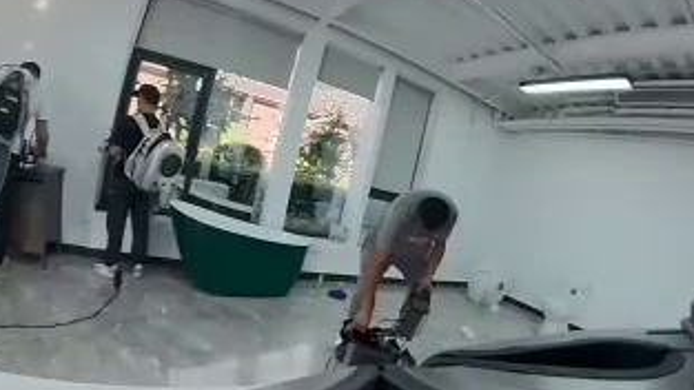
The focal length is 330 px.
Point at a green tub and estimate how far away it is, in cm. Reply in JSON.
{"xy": [229, 258], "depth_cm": 252.5}
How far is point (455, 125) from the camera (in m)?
4.419
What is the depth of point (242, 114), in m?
3.176
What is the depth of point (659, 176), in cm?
305.6
